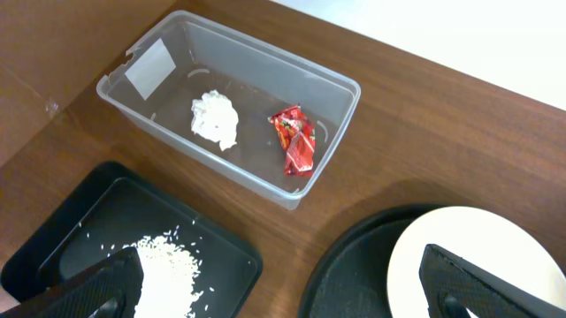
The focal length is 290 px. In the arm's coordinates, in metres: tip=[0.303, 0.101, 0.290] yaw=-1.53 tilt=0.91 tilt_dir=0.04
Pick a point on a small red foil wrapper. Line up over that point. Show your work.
Small red foil wrapper: pixel (289, 120)
Spot straight below the gripper: (283, 290)
Offset right in the image ~ 0.007 m
Offset up in the image ~ 0.233 m
Image right, in the arm's axes = (cos(yaw), sin(yaw)) = (cos(-1.53), sin(-1.53)) = (0.041, -0.999)
Image up, in the arm's axes = (-sin(yaw), cos(yaw)) = (0.999, 0.041)
Move = offset right * image right + offset up * image up = 0.007 * (0.041, -0.999) + 0.233 * (0.999, 0.041) = (0.233, 0.003) m
New position = tip + move = (0.303, 0.101) + (0.233, 0.003) = (0.536, 0.104) m
Length of the move = sqrt(0.233**2 + 0.003**2) = 0.233 m
Lined up before moving (within 0.02 m)? 0.233 >= 0.02, so no
